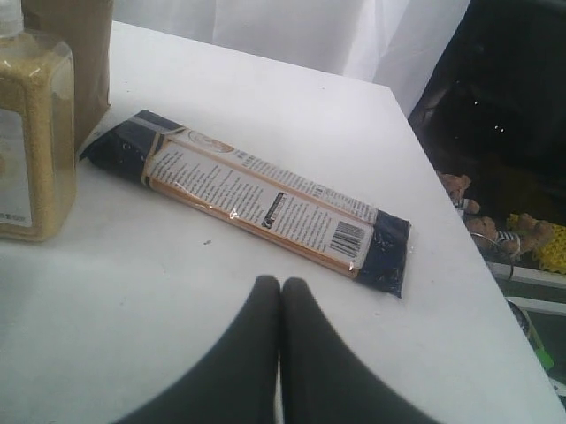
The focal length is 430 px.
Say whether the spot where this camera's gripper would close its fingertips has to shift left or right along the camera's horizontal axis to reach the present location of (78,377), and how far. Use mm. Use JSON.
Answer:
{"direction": "left", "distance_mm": 113}

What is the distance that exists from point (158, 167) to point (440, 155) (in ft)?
6.114

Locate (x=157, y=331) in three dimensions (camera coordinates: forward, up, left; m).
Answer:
(0.279, -0.088, 0.079)

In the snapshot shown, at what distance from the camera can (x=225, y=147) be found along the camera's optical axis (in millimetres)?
414

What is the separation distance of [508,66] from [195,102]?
2.127 meters

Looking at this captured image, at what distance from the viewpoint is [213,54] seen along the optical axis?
66.2cm

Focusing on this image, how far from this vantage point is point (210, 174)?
14.97 inches

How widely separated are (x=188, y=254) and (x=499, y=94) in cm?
233.7

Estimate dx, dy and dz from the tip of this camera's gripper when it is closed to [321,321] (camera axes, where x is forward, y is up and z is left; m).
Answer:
(-0.028, 0.005, -0.009)

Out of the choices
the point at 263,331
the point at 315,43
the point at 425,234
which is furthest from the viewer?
the point at 315,43

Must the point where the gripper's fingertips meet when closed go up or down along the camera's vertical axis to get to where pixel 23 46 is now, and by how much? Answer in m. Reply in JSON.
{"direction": "up", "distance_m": 0.114}

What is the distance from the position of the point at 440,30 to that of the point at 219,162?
0.552 meters

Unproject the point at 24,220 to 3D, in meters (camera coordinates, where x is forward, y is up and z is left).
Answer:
(0.296, -0.018, 0.173)

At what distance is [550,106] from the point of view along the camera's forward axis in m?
2.169

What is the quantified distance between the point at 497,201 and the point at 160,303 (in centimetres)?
181.3

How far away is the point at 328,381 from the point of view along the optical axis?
71 millimetres

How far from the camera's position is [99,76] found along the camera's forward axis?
1.367 ft

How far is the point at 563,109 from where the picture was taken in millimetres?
2146

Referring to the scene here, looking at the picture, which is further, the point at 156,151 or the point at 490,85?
the point at 490,85

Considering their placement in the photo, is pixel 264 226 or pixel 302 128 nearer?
pixel 264 226

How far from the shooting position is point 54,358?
0.821ft

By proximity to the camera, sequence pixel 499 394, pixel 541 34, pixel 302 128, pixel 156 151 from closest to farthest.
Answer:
pixel 499 394 → pixel 156 151 → pixel 302 128 → pixel 541 34

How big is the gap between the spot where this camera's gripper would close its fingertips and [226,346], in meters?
0.041

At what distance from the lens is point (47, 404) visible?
230 mm

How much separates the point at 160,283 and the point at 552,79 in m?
2.378

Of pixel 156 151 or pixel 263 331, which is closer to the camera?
pixel 263 331

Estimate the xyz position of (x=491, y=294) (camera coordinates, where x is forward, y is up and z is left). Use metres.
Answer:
(0.386, -0.089, -0.183)
